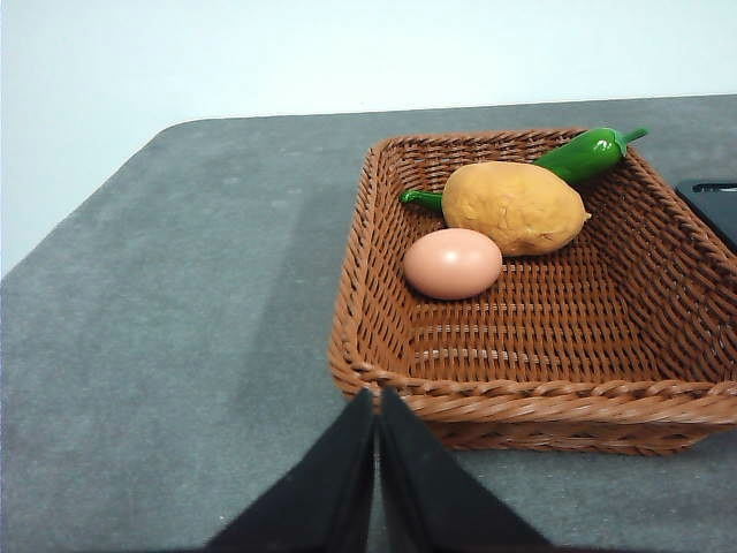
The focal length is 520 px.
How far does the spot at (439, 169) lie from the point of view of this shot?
43.2 centimeters

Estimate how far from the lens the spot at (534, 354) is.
28.4 centimeters

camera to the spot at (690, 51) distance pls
66.7 centimeters

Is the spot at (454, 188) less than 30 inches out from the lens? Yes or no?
yes

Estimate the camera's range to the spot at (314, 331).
32.6 centimeters

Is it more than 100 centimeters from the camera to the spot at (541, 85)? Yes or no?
no

